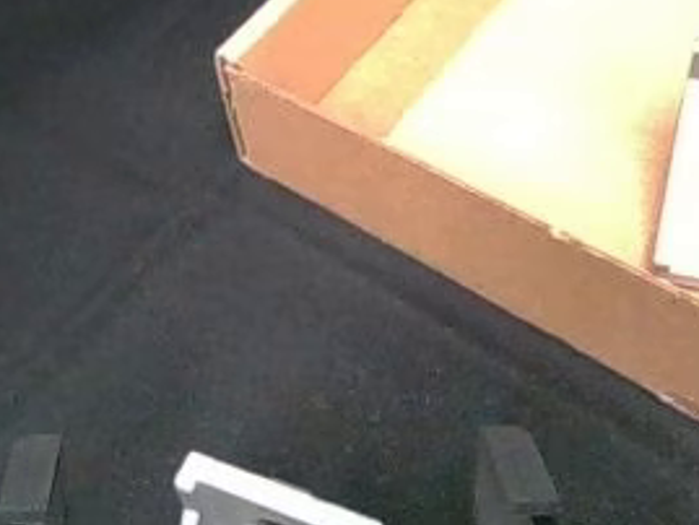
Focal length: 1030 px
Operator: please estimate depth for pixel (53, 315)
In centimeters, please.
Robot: 24.2 cm
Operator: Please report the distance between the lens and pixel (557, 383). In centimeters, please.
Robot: 22.9 cm
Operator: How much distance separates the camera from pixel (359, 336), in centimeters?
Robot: 23.6 cm
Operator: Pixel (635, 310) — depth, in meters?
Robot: 0.209 m
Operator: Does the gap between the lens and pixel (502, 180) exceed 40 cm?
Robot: No
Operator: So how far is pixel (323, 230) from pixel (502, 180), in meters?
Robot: 0.045 m
